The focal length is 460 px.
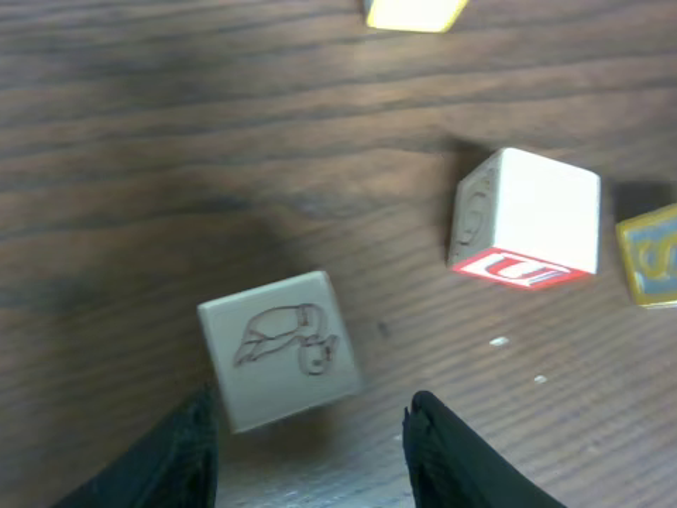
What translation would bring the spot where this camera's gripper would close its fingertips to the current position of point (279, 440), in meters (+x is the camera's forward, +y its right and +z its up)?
(0.031, -0.010, -0.018)

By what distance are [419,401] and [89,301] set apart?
0.09 m

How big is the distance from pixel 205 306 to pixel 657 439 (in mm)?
152

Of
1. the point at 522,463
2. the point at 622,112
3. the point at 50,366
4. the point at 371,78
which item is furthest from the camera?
the point at 622,112

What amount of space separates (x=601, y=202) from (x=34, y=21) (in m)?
0.20

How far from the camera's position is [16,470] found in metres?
0.11

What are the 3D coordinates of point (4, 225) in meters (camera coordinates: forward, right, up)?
(0.122, -0.094, 0.008)

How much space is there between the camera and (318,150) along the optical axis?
0.493ft

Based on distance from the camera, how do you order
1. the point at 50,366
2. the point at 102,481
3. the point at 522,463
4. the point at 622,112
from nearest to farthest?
1. the point at 102,481
2. the point at 50,366
3. the point at 522,463
4. the point at 622,112

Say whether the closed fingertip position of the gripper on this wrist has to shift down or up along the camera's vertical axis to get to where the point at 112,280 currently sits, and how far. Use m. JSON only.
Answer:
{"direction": "up", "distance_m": 0.027}

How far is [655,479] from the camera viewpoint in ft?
0.49

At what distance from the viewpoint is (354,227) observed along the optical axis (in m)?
0.15

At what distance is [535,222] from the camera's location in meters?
0.13

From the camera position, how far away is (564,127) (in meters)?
0.18

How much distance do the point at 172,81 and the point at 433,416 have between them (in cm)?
12.6

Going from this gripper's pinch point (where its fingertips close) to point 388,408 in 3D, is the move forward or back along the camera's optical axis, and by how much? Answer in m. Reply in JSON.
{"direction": "forward", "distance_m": 0.041}

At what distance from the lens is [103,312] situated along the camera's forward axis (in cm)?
12.3

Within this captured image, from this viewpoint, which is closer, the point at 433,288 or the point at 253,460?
the point at 253,460

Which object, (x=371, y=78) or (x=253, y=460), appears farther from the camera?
(x=371, y=78)

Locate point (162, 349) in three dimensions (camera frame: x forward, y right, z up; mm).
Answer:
(125, -49, -27)

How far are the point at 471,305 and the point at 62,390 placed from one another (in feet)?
0.40

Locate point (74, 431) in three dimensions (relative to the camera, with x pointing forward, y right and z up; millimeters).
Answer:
(115, -69, -46)

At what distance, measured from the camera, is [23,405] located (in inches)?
4.46

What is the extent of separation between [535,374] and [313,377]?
0.08 metres

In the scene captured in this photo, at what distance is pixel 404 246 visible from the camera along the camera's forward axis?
14.9 cm

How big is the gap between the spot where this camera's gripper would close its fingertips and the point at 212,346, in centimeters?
2.6

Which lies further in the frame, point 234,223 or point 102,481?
point 234,223
